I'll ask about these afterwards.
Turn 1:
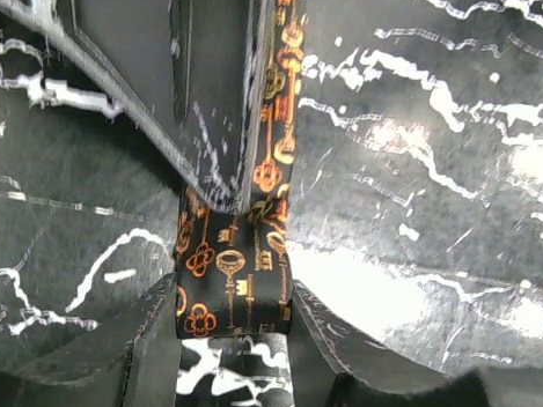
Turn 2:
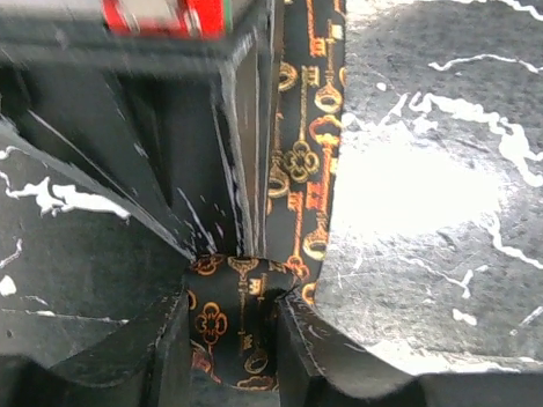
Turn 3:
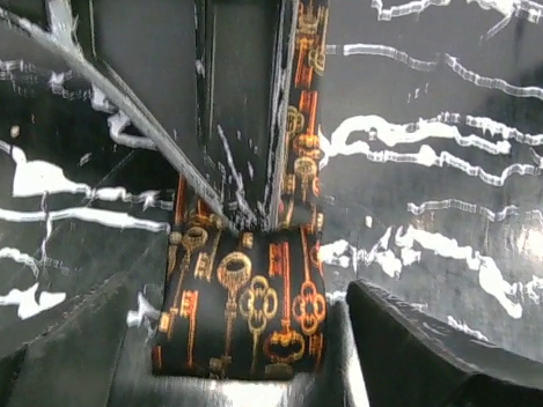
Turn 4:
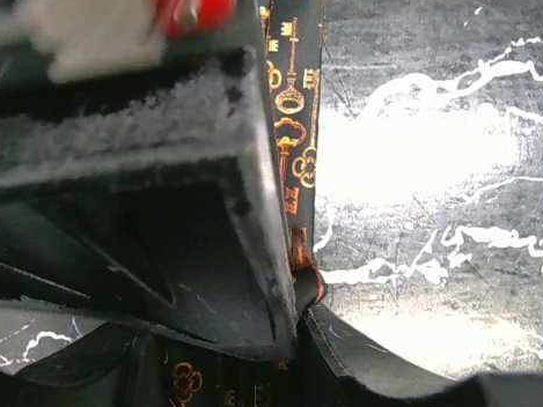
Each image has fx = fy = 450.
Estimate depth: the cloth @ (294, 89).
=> 14.6 cm
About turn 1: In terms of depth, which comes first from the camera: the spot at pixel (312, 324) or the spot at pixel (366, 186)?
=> the spot at pixel (312, 324)
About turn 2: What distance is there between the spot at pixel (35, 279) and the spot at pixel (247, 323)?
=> 8.7 cm
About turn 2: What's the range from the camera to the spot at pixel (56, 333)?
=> 15.7 cm
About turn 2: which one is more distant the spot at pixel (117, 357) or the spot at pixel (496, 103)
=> the spot at pixel (496, 103)
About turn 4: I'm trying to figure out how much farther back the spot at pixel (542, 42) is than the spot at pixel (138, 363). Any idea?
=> 7.7 cm
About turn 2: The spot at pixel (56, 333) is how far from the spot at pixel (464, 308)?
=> 14.8 cm
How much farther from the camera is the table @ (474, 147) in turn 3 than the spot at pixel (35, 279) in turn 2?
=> 4.6 cm
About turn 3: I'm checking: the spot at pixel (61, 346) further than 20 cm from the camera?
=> no
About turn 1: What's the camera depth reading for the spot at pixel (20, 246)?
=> 15.4 cm
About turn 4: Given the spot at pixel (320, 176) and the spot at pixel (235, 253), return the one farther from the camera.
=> the spot at pixel (320, 176)
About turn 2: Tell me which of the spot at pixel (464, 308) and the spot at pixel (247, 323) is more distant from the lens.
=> the spot at pixel (464, 308)
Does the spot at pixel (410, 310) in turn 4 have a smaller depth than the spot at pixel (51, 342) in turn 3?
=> no
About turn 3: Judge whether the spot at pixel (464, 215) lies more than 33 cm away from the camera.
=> no
